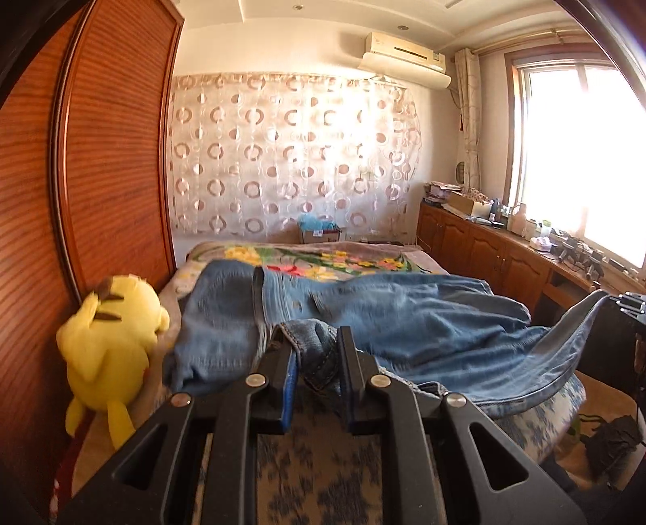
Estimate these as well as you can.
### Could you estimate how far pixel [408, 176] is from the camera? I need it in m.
It's roughly 2.11m from the lens.

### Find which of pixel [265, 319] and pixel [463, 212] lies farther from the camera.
Pixel [463, 212] is deeper.

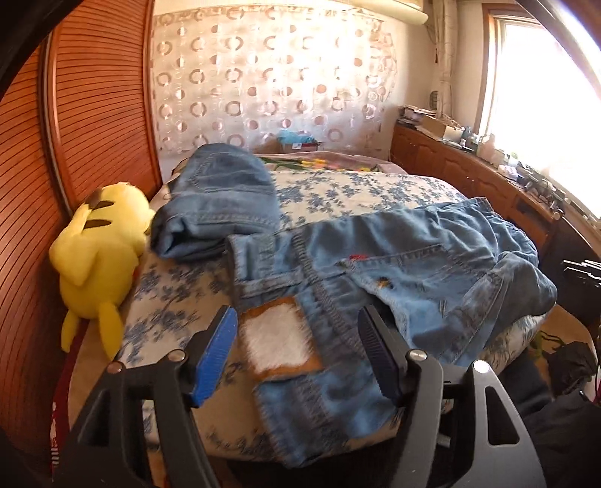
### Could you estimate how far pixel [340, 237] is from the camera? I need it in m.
It's roughly 0.25m from the lens.

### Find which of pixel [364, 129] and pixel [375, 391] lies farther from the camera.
Pixel [364, 129] is deeper.

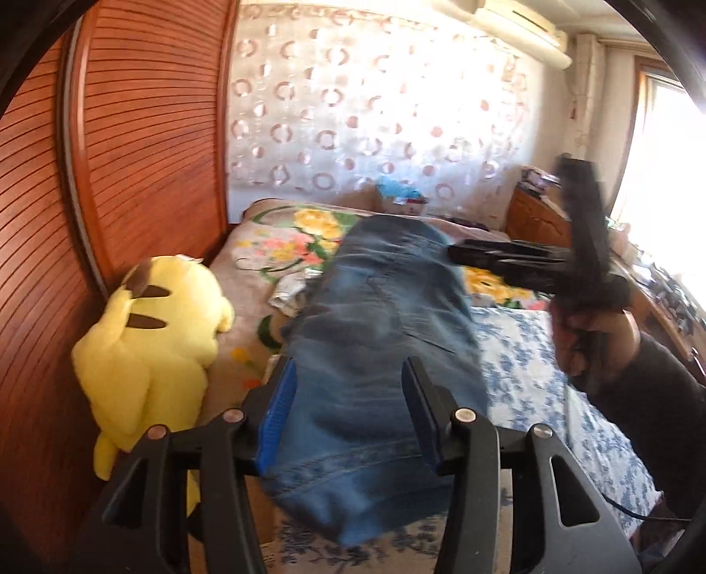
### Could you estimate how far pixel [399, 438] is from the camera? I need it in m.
It's roughly 0.14m from the lens.

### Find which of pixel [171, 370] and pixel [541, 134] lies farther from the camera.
Pixel [541, 134] is deeper.

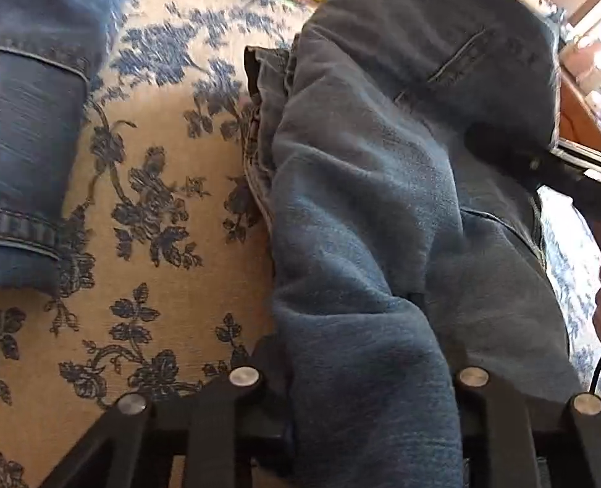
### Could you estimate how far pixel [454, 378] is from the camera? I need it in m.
It's roughly 0.08m from the lens.

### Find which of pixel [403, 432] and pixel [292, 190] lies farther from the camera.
Pixel [292, 190] is deeper.

